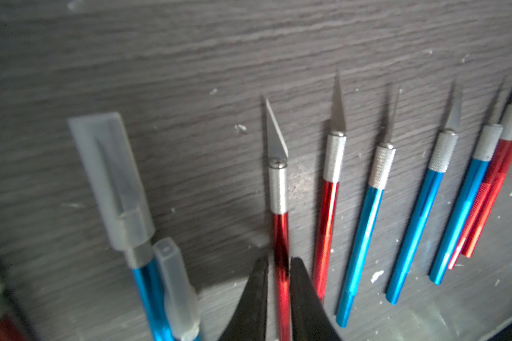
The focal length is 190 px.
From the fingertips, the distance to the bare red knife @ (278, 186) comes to 4.4 cm.
